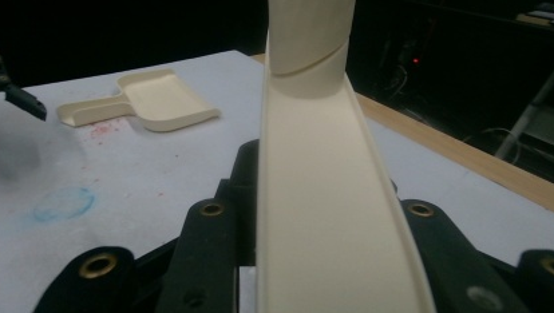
3D distance between the surface at (420, 105) and the surface at (497, 134):
1.6 ft
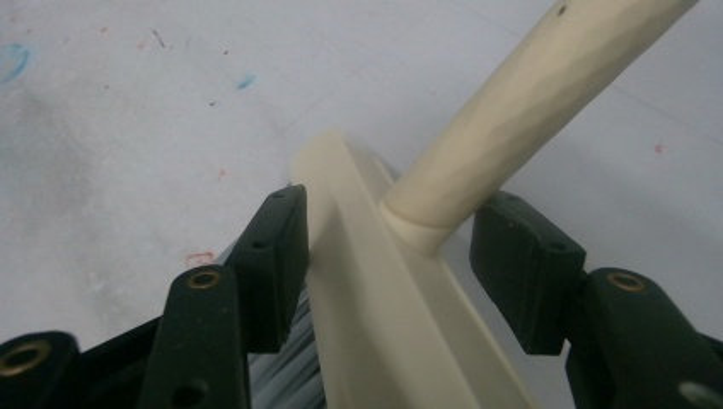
3D distance between the surface at (711, 237) and the surface at (404, 120):
0.4 ft
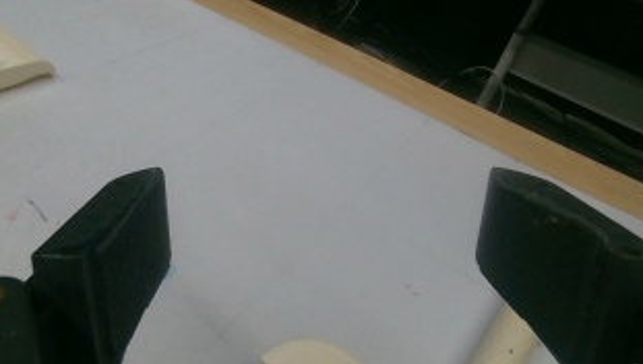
3D distance between the surface at (222, 58) and the surface at (298, 288):
0.8 ft
